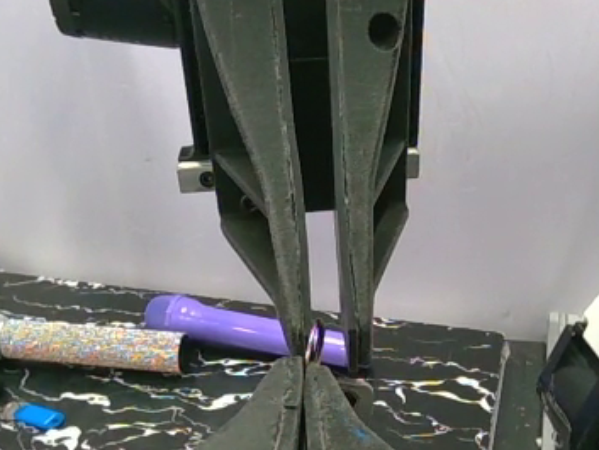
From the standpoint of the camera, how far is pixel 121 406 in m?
0.59

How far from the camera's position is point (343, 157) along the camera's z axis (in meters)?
0.16

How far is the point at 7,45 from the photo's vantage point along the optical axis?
0.78 meters

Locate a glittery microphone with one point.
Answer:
(78,343)

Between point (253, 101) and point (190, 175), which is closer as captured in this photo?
point (253, 101)

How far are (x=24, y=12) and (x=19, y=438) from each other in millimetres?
464

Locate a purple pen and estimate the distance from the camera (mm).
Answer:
(214, 321), 652 mm

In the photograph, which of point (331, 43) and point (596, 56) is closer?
point (331, 43)

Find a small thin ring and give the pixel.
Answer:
[314,343]

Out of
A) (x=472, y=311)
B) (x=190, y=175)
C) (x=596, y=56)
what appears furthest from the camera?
(x=472, y=311)

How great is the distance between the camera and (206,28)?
17.3 centimetres

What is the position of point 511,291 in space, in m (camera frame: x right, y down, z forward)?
(0.222, 0.069, 0.687)

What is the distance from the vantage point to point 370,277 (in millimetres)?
157

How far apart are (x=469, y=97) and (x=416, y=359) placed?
9.90 inches

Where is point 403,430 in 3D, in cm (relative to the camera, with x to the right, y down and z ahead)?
(8.7, 17.1, 54.0)

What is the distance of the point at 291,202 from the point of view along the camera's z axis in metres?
0.16

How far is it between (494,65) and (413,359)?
0.28 metres

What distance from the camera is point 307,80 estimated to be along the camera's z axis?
0.20 m

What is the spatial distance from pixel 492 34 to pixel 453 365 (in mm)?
303

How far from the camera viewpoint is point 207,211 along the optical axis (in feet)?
2.50
